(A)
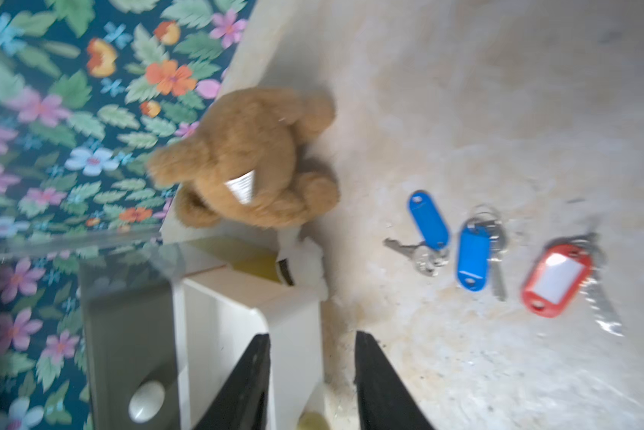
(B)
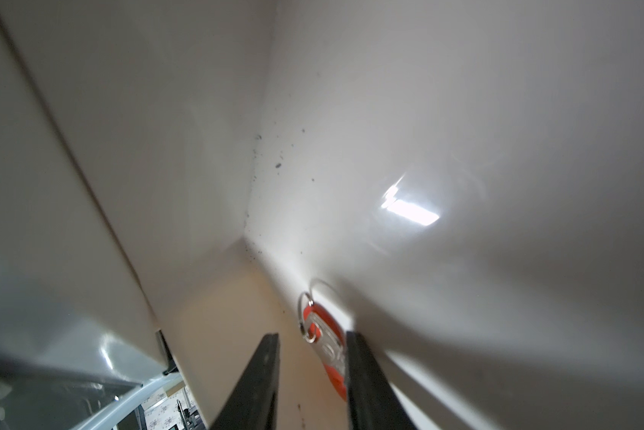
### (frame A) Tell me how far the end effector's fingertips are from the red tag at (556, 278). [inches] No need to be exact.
7 inches.

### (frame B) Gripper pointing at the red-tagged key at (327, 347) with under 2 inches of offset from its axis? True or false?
True.

